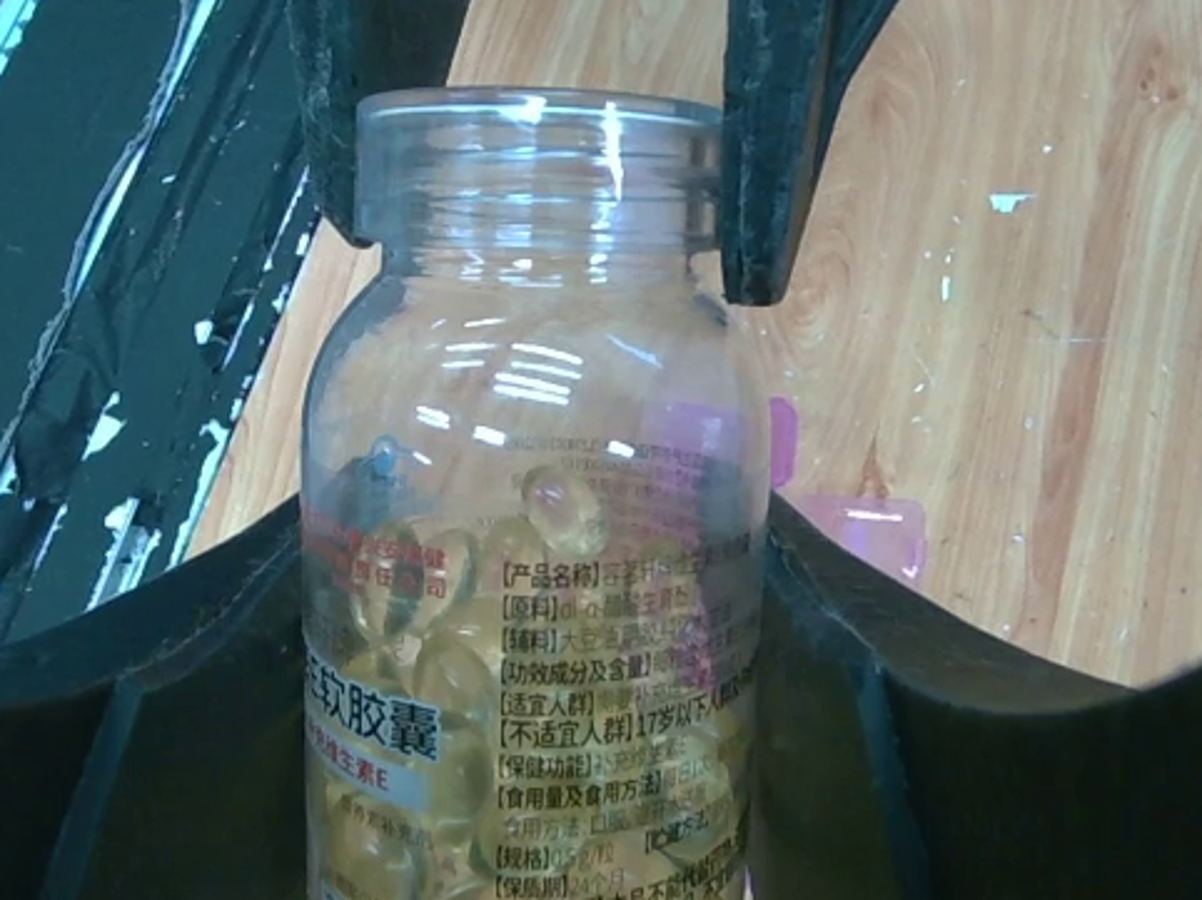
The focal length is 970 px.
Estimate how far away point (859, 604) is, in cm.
9.0
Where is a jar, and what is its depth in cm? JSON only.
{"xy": [537, 415], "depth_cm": 8.4}
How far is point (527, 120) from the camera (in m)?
0.084
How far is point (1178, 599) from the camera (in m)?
0.323
